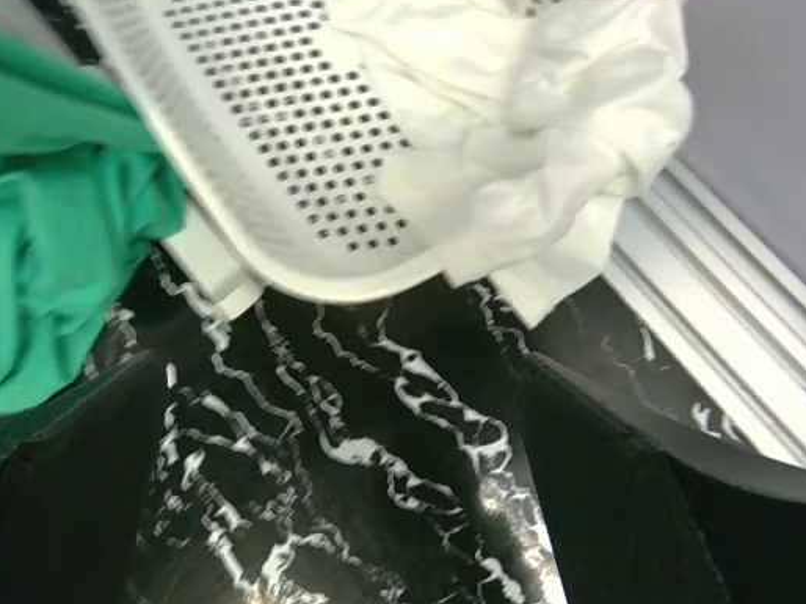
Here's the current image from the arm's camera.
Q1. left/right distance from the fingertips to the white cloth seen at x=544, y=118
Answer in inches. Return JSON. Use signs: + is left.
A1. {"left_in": -4.0}

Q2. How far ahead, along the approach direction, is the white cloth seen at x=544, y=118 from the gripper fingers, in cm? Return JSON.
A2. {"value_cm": 17.5}

